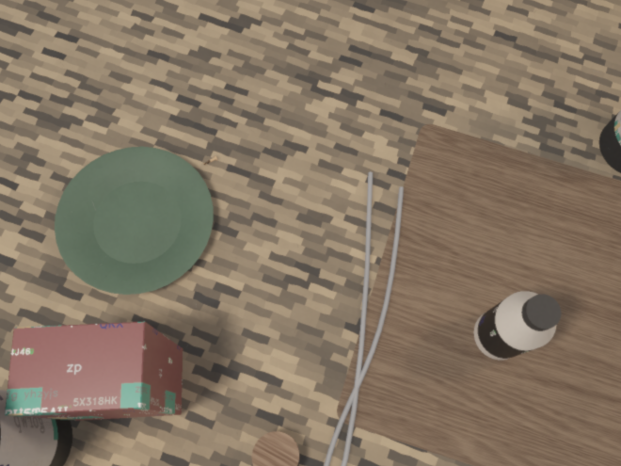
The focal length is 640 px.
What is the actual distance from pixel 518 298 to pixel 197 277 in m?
0.327

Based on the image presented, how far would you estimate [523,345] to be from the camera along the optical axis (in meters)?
0.567

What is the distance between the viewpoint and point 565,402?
0.645m

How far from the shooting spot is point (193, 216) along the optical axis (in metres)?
0.691

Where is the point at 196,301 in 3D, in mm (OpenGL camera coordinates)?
(-119, -72, -674)

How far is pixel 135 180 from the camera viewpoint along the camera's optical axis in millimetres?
709

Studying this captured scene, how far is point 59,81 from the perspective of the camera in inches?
29.51

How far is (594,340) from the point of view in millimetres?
664

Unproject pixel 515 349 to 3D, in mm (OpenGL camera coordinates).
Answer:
(189, -108, -587)

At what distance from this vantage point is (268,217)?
0.702m

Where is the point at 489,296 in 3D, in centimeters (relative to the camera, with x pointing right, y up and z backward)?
(19.1, -6.7, -67.8)

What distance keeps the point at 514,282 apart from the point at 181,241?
1.179 feet

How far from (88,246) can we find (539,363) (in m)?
0.486

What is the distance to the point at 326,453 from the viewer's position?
63.0 centimetres

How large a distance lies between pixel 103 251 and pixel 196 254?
0.327 feet

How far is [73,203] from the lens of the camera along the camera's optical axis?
69.1 centimetres
